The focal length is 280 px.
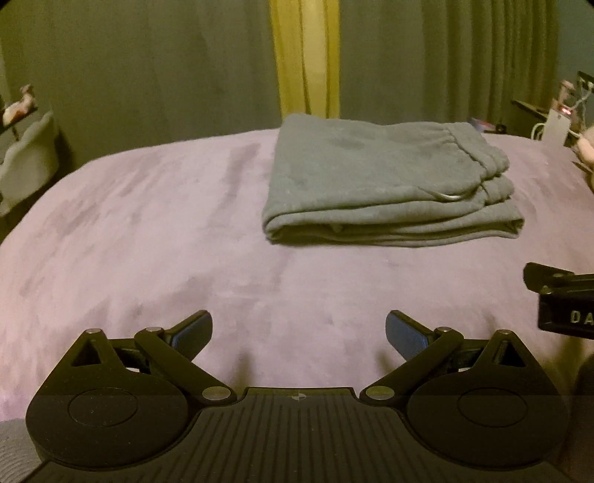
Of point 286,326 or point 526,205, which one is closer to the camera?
point 286,326

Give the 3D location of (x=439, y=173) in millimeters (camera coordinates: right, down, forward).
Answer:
(188, -97, 326)

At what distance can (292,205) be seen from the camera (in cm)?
28.4

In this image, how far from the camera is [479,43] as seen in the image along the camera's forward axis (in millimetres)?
846

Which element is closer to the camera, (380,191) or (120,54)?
(380,191)

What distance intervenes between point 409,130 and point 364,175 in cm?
15.3

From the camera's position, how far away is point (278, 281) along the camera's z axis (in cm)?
27.6

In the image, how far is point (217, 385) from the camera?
0.065 meters

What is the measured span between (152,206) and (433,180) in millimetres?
403

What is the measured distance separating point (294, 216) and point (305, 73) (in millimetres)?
1025

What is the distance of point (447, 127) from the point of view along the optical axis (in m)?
0.367

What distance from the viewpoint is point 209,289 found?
0.268 metres

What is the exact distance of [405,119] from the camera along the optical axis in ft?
3.840

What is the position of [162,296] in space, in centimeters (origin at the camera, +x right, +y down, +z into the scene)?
(-14.0, 5.2, 26.1)

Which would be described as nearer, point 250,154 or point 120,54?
point 250,154

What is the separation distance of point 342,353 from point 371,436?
0.591ft

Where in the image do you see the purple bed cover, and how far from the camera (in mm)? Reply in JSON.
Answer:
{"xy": [149, 242], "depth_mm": 327}

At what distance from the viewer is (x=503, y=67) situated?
35.45 inches
